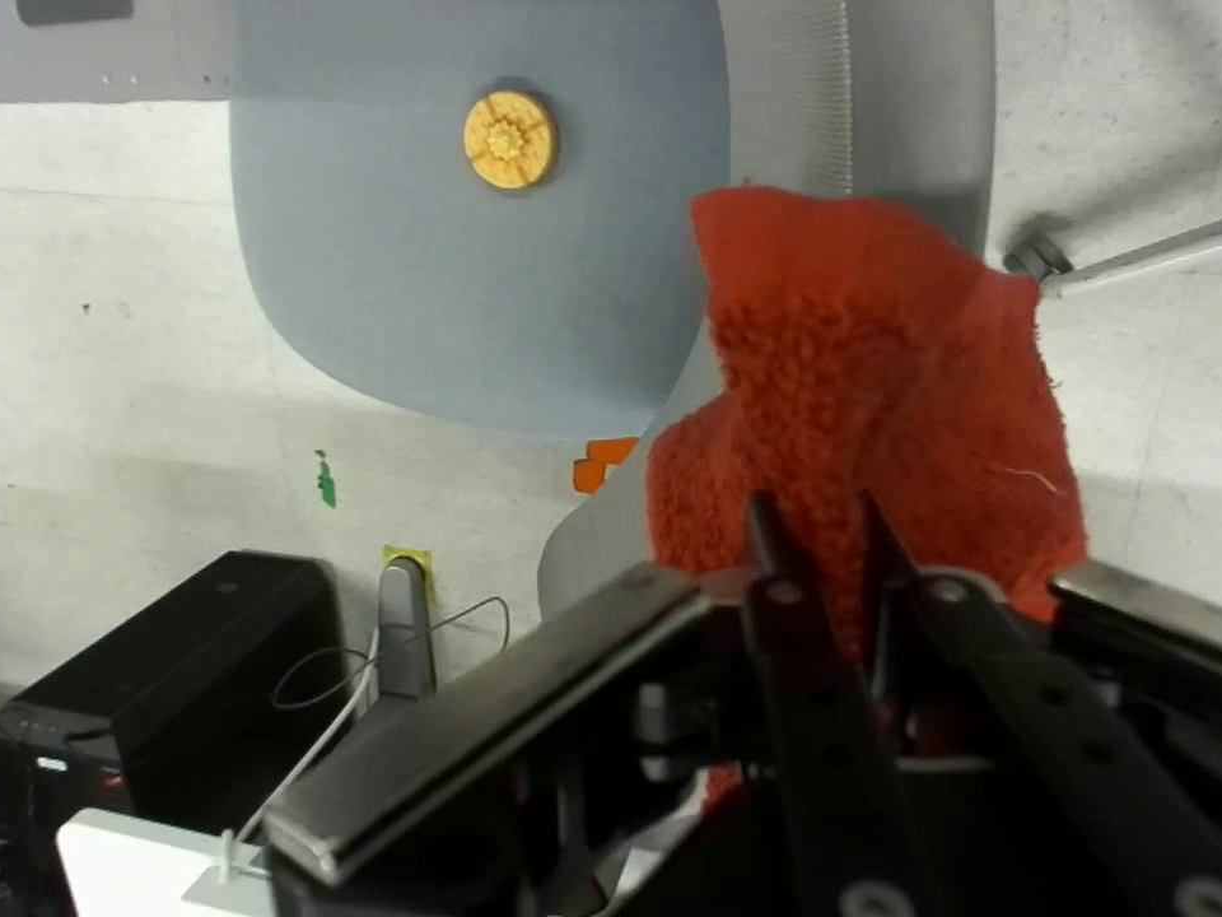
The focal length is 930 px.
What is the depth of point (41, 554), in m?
1.647
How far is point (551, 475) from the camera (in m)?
1.333
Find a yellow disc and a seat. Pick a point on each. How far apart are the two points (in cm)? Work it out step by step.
Yellow disc: at (509, 142), depth ~ 71.2 cm
Seat: at (392, 294), depth ~ 79.4 cm
Difference across the image ~ 15.2 cm
Depth difference = 79.4 - 71.2 = 8.2 cm
Total distance = sqrt(difference across the image**2 + depth difference**2) = sqrt(15.2**2 + 8.2**2) = 17.3 cm
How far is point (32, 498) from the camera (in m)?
1.605
